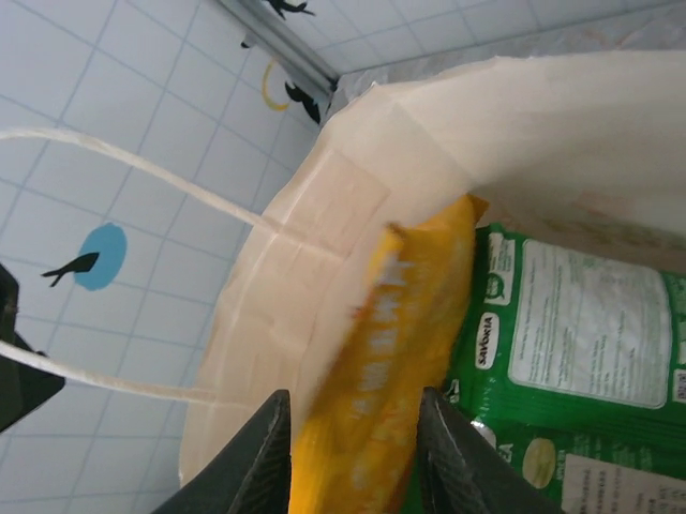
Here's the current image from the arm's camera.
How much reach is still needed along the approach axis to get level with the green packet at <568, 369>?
55 millimetres more.
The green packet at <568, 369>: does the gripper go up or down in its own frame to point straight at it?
Go down.
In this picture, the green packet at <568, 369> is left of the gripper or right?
Pretty sure it's right.
